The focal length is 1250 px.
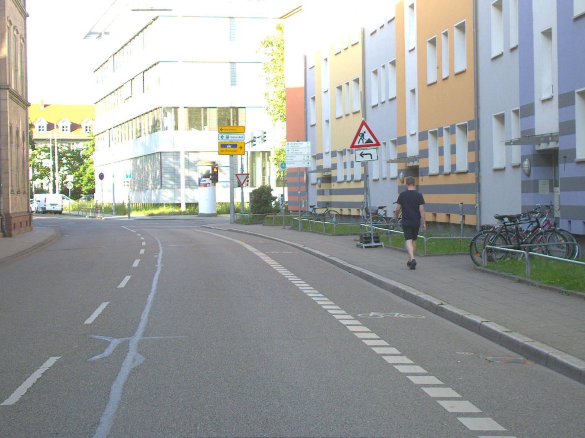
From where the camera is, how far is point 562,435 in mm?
8438

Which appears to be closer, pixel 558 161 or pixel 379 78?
pixel 558 161

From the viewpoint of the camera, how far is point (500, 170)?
31887 millimetres

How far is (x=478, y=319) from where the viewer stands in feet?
49.9

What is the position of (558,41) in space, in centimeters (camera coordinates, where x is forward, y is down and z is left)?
(2683, -378, -568)

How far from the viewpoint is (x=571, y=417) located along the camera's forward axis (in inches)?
359

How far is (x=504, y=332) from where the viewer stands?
14.0 meters

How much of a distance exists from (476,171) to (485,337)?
20451 mm

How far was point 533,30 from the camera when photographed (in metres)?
28.3

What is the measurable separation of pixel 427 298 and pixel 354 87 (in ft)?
115

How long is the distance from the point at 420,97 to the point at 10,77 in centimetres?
1721

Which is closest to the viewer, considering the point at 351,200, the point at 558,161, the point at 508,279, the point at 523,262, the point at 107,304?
the point at 107,304

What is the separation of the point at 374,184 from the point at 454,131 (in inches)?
501

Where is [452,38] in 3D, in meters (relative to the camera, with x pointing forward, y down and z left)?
(36.75, -5.25, -4.69)

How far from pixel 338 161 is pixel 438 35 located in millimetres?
18849

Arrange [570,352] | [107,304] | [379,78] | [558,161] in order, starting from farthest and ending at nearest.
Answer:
[379,78] → [558,161] → [107,304] → [570,352]

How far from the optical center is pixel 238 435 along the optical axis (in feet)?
26.9

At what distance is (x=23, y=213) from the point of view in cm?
4965

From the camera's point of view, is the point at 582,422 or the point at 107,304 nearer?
the point at 582,422

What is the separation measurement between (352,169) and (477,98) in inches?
811

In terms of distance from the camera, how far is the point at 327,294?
19.7 m

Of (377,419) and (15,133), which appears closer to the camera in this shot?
(377,419)

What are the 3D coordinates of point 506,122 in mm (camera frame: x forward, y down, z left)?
(31314, -2410, -5352)
